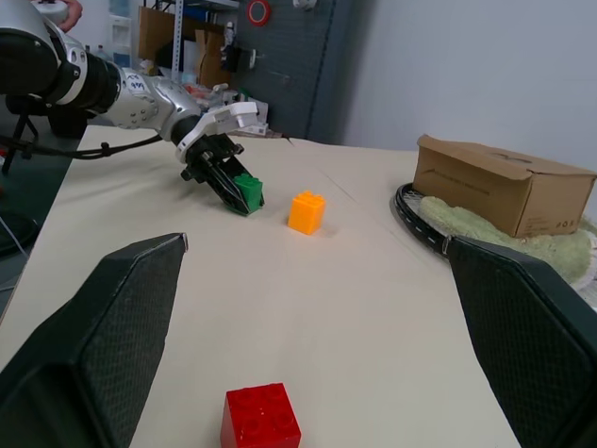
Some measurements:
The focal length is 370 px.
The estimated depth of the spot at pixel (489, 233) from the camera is 18.3 inches.
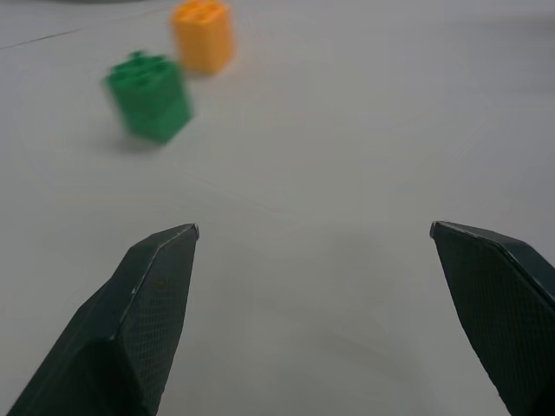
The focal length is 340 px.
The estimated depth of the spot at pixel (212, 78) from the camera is 9.4 inches.
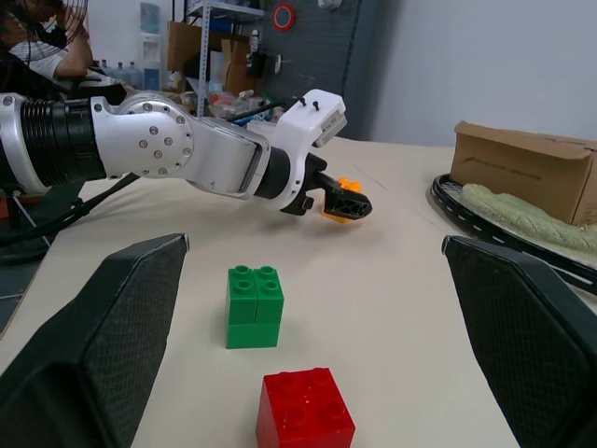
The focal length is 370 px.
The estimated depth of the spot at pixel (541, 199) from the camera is 18.4 inches.
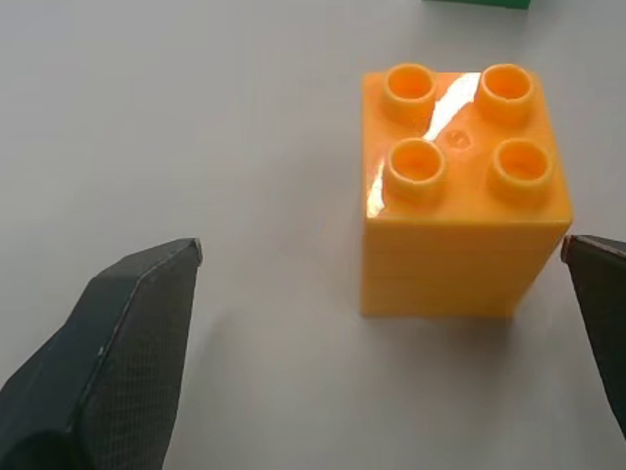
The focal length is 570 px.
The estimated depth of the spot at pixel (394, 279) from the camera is 3.9 inches.
